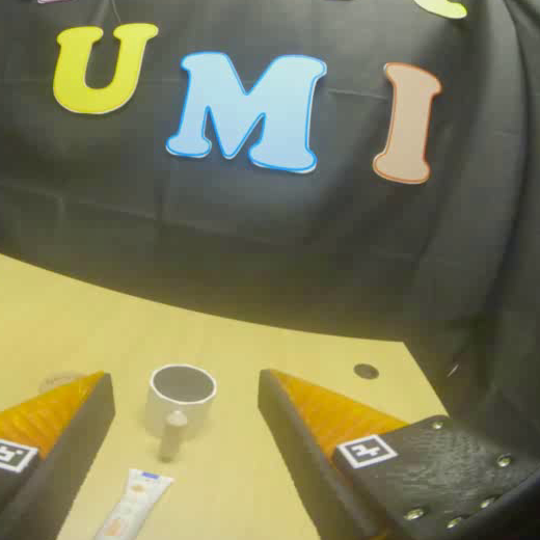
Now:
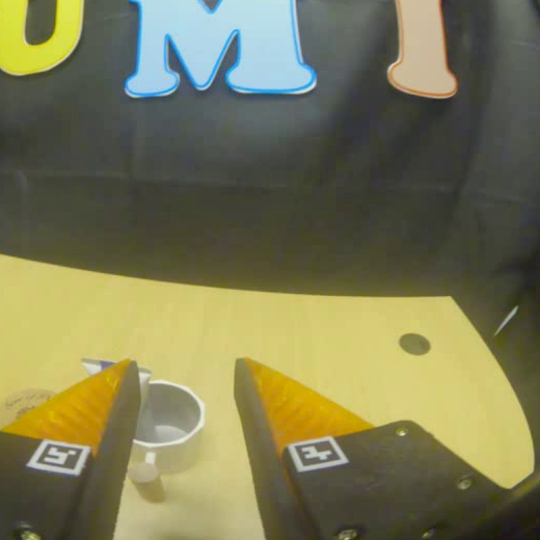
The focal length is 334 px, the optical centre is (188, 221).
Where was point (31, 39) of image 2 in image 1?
[90, 82]
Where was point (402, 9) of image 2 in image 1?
[397, 107]
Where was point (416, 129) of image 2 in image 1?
[391, 206]
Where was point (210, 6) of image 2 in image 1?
[246, 88]
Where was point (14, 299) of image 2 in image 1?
[48, 302]
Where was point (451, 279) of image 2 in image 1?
[404, 329]
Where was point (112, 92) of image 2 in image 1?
[154, 146]
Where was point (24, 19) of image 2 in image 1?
[86, 61]
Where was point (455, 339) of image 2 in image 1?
[399, 371]
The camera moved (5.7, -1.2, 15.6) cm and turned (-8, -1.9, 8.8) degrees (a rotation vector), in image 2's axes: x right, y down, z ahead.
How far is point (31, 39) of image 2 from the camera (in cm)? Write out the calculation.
Match in image 1: (90, 82)
Lens distortion: too large to triangulate
Estimated depth ≈ 64.4 cm
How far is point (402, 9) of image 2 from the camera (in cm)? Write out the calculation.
Match in image 1: (397, 107)
Lens distortion: too large to triangulate
Estimated depth ≈ 38.4 cm
